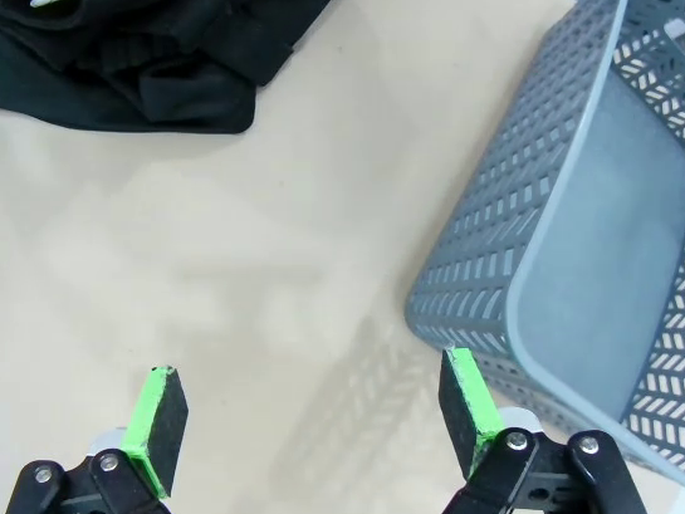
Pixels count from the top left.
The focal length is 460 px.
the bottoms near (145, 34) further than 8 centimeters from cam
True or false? true
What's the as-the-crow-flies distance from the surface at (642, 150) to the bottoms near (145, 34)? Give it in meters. 0.373 meters
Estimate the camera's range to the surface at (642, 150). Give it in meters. 0.319 meters
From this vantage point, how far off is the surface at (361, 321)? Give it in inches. 10.1 inches
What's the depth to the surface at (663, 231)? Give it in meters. 0.315 meters
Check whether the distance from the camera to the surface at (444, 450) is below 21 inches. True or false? true
